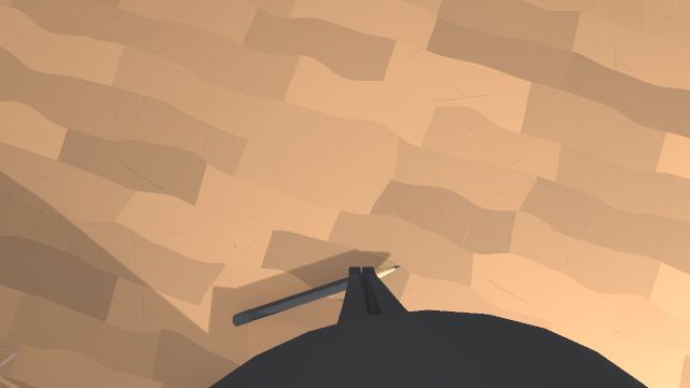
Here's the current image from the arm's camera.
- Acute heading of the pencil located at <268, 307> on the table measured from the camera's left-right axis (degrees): 18
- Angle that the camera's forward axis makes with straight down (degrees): 2
